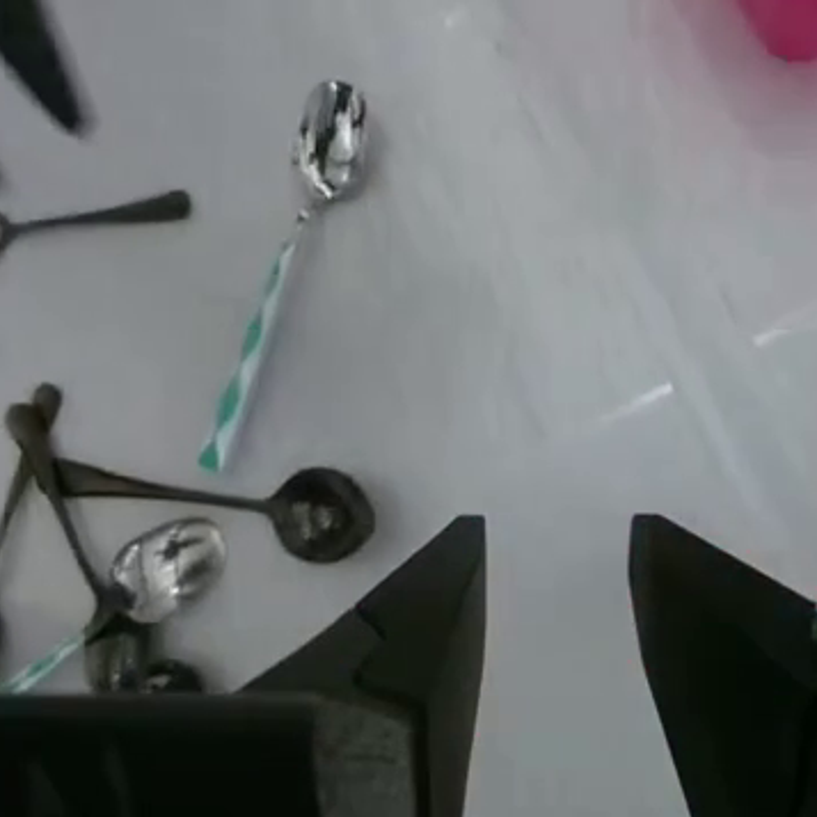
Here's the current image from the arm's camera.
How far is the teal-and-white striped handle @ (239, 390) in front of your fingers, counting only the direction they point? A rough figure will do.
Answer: 10 in
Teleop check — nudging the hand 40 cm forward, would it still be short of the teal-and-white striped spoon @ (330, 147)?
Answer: no
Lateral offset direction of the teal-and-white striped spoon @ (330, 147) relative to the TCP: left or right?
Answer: left
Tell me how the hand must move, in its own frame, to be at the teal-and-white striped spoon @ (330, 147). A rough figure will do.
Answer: left by 3 in, then up by 2 in, then forward by 12 in
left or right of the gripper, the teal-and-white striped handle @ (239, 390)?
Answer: left
